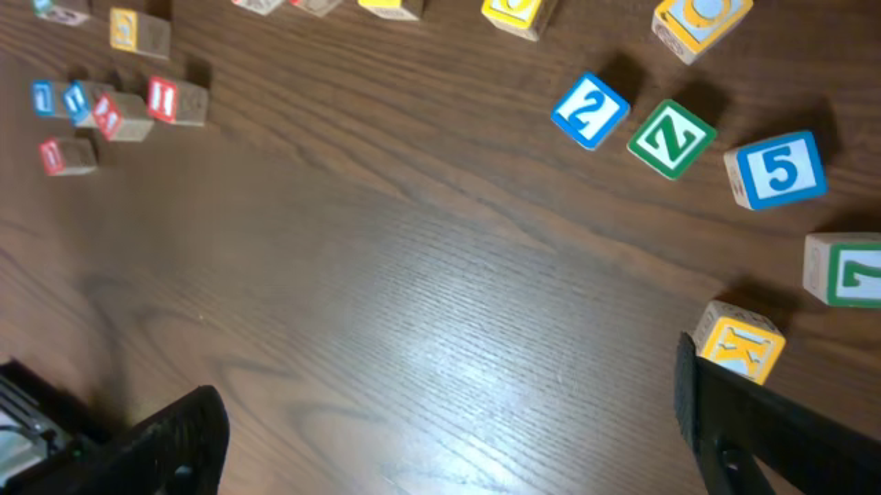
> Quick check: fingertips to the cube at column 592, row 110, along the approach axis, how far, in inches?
Roughly 6.7 inches
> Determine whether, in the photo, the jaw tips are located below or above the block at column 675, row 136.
Below
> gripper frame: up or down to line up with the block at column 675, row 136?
Up
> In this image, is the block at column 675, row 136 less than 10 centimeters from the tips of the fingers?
No
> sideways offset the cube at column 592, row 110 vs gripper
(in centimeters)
Right: 8.1 centimeters
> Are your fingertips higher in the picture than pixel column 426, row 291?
No
